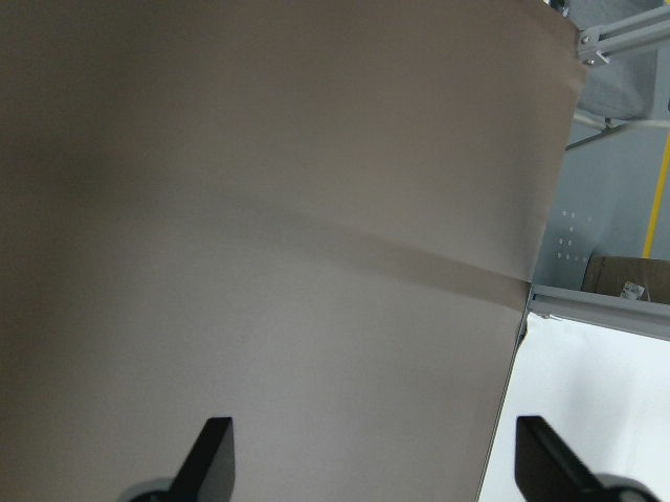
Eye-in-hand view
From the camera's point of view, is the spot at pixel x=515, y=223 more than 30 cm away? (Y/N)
Y
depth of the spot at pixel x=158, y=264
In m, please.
0.340 m
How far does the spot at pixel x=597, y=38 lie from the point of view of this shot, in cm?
51.2 cm
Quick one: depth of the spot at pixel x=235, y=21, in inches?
14.8 in
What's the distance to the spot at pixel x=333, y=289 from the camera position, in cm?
40.4 cm
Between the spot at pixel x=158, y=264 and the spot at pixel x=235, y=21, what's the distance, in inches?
7.7 in
